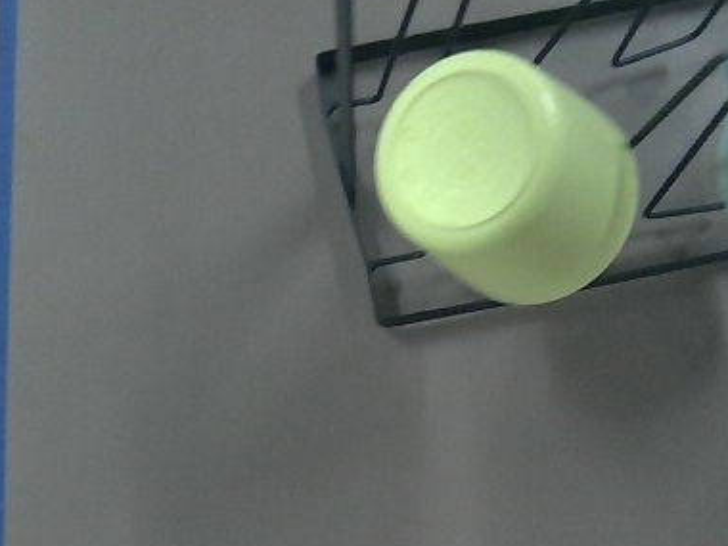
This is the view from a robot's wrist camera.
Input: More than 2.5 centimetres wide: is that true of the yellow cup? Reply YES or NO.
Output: YES
